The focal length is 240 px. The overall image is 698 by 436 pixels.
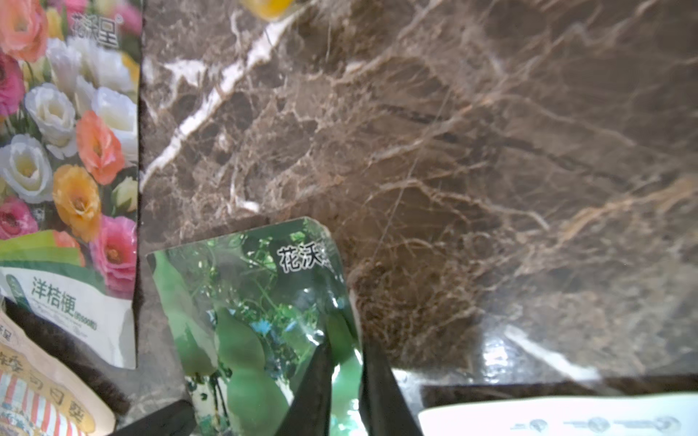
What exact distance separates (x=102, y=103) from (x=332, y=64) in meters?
0.11

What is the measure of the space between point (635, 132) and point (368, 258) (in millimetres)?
82

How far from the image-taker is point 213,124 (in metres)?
0.10

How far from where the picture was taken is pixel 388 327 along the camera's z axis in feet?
0.31

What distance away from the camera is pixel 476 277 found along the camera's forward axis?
8.2 cm

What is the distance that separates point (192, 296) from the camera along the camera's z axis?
0.373 feet

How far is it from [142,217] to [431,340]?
0.14m

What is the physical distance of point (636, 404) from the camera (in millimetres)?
75

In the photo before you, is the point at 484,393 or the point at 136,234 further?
the point at 136,234

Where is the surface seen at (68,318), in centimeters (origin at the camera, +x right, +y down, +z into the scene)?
(-16.2, 5.6, 14.2)

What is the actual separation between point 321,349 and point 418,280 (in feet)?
0.14

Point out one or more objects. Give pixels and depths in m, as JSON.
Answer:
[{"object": "flower packet", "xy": [68, 151], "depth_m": 0.122}]

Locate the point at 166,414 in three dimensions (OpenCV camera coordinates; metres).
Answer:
(-0.088, 0.090, 0.118)

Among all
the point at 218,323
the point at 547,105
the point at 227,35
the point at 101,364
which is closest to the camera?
the point at 547,105

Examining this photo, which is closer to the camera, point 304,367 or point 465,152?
point 465,152

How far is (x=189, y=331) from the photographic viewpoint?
0.390ft

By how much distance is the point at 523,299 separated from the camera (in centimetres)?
7.9

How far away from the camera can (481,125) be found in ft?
0.24
